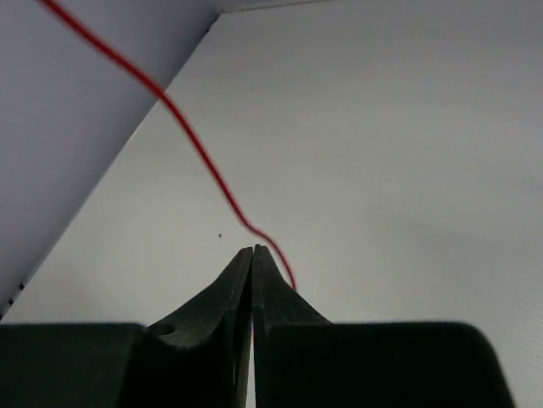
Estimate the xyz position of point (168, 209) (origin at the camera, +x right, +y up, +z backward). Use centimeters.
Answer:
(-14.2, -0.8, -53.6)

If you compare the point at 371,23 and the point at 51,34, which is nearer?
the point at 371,23

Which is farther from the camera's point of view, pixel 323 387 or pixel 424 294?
pixel 424 294

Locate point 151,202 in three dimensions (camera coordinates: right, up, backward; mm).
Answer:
(-174, 3, -565)

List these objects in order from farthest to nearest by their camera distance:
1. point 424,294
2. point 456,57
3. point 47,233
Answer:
point 47,233 → point 456,57 → point 424,294

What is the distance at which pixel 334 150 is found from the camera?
0.43 metres

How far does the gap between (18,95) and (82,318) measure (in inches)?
15.24

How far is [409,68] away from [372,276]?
0.805ft

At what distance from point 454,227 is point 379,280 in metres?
0.07

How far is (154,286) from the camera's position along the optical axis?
47.0 cm

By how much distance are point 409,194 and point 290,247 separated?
125mm

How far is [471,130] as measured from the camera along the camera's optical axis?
0.36 meters

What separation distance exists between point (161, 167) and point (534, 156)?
477 mm

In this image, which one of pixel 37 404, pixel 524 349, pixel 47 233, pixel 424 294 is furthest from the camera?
pixel 47 233

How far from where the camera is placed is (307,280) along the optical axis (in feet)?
1.20

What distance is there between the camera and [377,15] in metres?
0.52

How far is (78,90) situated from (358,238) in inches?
22.87

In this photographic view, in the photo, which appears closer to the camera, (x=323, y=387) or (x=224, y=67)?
(x=323, y=387)

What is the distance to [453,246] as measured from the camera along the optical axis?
0.31 metres

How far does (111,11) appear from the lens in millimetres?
685

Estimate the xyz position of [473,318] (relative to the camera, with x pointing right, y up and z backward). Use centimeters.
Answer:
(14.5, -8.2, -27.9)

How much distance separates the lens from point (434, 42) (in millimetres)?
437

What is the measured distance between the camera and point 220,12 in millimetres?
790
